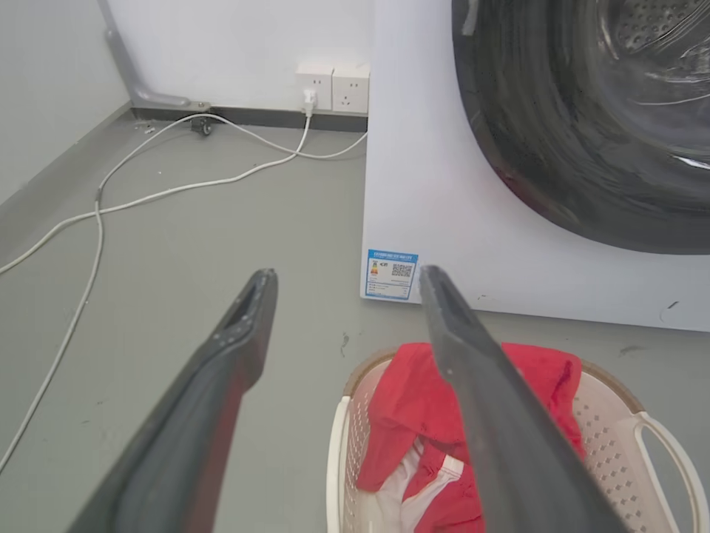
How far is the surface at (334, 364) from me, looking through this camera, in centimetres? Answer in a sentence.
Answer:
The camera sees the surface at (334, 364) at a depth of 56.8 cm.
What is the distance between the surface at (643, 448) and the surface at (547, 198), measured point to point, in centimetres? Answer in a sentence.
Answer:
The distance from the surface at (643, 448) to the surface at (547, 198) is 26.3 cm.
I'd like to know which is nearer the camera: the surface at (294, 505) or the surface at (521, 133). Answer in a sentence.
Answer:
When the surface at (294, 505) and the surface at (521, 133) are compared by distance to the camera, the closer is the surface at (521, 133).
How far would I have to move to get from the surface at (225, 55) to the surface at (521, 133) in a straight line, in centimetres? Answer in a sentence.
Answer:
The surface at (521, 133) lies at a distance from the surface at (225, 55) of about 90.6 cm.
How far does the surface at (334, 364) sit from the surface at (18, 179), in centimetres? Answer in a sentence.
Answer:
The surface at (18, 179) and the surface at (334, 364) sit about 77.7 cm from each other.
How far into the scene is the surface at (547, 198), counting from the camera, in centimetres? Answer in a sentence.
Answer:
From the viewpoint of this photo, the surface at (547, 198) is 36.0 cm away.
